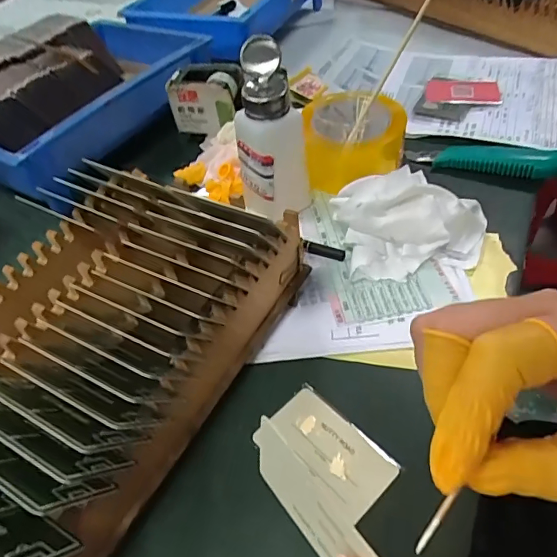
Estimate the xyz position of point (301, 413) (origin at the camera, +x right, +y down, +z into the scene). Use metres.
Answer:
(0.016, 0.094, 0.324)

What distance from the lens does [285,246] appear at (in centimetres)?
35.3

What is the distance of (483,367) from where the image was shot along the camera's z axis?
15.4cm

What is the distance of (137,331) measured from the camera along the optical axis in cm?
32.2

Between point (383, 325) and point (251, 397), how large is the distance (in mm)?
117

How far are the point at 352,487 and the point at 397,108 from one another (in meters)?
0.34

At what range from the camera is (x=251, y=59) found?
1.234 ft

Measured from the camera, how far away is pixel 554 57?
601 millimetres

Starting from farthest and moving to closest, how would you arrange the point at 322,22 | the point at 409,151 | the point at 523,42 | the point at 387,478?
the point at 322,22
the point at 523,42
the point at 409,151
the point at 387,478

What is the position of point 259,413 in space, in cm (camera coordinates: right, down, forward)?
(-1.3, 9.5, 32.8)

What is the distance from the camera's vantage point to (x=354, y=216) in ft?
1.33

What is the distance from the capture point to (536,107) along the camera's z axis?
1.773ft

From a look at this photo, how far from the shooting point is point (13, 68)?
49.8 centimetres

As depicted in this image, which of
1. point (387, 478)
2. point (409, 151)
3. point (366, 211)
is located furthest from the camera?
point (409, 151)

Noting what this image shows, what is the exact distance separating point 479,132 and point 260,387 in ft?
1.24

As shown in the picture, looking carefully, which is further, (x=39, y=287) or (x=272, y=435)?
(x=39, y=287)

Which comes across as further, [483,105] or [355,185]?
[483,105]

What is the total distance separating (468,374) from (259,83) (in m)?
0.31

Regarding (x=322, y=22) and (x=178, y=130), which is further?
(x=322, y=22)

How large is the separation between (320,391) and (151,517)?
5.37 inches

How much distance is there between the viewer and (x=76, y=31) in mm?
550

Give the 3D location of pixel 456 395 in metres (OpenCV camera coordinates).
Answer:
(0.060, 0.039, 0.157)

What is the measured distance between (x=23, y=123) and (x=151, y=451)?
366 millimetres
